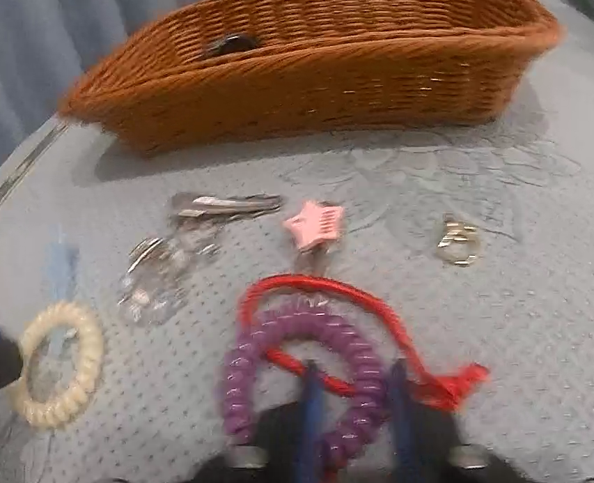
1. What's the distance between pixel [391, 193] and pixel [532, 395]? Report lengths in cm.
About 10.8 cm apart.
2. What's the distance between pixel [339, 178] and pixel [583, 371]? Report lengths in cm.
About 13.8 cm apart.
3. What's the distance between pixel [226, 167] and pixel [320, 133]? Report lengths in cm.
About 5.6 cm apart.
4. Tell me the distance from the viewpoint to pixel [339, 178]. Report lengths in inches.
Depth: 8.1 in.
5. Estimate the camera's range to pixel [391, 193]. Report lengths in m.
Its depth is about 0.188 m.
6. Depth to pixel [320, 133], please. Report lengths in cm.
About 23.8 cm from the camera.
